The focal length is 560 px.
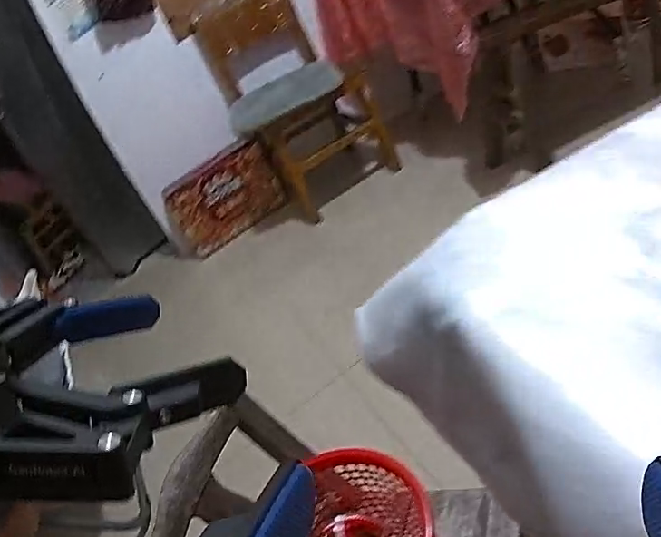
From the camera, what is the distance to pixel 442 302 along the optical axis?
23.6 cm

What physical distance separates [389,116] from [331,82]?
0.380m

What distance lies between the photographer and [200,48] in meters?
2.001

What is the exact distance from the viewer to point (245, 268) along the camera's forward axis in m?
1.991

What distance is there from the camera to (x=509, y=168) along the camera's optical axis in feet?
4.988

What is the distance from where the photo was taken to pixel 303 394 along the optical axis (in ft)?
4.487

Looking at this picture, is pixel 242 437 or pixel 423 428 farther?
pixel 242 437

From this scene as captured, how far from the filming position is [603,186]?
0.231 metres

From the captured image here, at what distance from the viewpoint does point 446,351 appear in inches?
9.09

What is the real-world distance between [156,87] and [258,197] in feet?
1.996

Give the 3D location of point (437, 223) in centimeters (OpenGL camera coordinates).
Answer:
(29.6, 12.6, -153.1)

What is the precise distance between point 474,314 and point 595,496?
0.092m

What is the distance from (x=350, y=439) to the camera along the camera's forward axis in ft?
3.878

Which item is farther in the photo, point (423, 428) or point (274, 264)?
point (274, 264)

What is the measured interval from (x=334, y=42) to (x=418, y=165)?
61.4 cm

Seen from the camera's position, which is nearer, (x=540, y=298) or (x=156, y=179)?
(x=540, y=298)

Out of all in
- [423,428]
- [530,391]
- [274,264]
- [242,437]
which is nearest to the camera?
[530,391]

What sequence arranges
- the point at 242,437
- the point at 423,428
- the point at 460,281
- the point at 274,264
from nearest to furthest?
the point at 460,281 < the point at 423,428 < the point at 242,437 < the point at 274,264

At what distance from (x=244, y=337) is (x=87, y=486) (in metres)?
1.556

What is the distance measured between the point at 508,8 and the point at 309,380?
119.0 centimetres

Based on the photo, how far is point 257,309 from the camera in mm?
1752

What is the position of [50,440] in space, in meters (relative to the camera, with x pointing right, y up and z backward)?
(-0.093, -0.050, -0.157)

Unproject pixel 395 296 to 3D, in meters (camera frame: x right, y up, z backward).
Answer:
(0.031, -0.013, -0.267)
